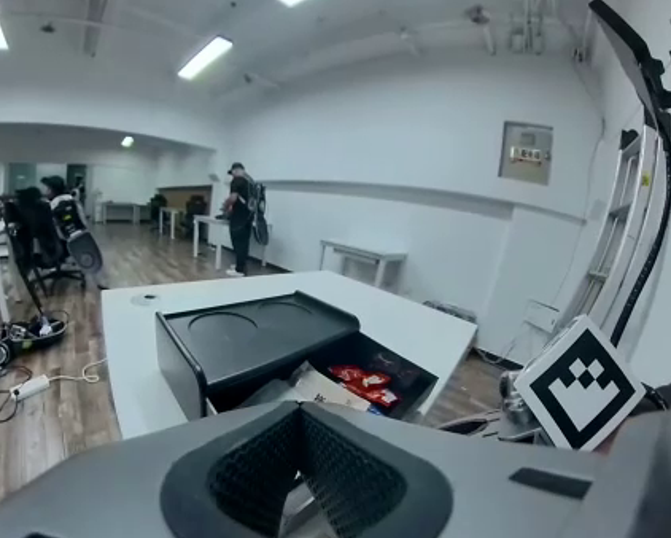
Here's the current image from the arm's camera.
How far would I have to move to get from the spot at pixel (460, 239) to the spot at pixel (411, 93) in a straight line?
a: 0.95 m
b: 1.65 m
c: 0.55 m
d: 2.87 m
b
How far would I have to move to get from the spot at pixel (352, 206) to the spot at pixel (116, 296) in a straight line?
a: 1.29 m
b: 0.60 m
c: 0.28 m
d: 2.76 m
d
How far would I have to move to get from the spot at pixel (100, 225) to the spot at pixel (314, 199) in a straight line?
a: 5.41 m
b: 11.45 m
a
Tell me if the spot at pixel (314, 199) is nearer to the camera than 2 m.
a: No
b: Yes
a
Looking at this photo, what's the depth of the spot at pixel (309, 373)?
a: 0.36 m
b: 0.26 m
b
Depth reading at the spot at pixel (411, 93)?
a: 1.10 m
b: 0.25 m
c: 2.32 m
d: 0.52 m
c
